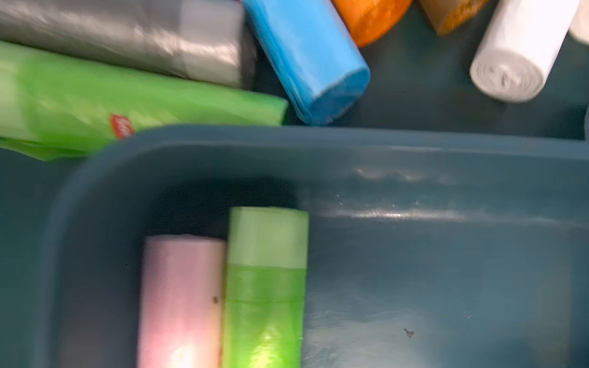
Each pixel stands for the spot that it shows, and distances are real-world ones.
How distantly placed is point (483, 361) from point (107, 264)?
0.22 metres

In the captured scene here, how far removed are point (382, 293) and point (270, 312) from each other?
7.2cm

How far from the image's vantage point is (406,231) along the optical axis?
0.18 m

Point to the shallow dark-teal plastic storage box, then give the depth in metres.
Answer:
[480, 303], 0.178 metres

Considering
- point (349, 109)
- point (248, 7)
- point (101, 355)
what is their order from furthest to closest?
point (349, 109), point (248, 7), point (101, 355)

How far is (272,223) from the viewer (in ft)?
0.51

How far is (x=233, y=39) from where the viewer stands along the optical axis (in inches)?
6.46

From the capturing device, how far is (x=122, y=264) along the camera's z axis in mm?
161

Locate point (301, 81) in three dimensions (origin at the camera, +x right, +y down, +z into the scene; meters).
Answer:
(0.005, -0.048, 0.166)

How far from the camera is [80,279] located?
140 mm

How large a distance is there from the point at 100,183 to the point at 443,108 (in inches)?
7.36

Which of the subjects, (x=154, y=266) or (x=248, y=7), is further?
(x=248, y=7)

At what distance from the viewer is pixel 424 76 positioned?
7.83 inches

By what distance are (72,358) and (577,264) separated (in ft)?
0.92

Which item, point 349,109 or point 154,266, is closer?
point 154,266

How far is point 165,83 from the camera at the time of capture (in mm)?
168

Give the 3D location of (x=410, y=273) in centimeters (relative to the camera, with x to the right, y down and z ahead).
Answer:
(7.2, 5.2, 18.2)

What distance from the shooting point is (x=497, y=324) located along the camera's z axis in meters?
0.18
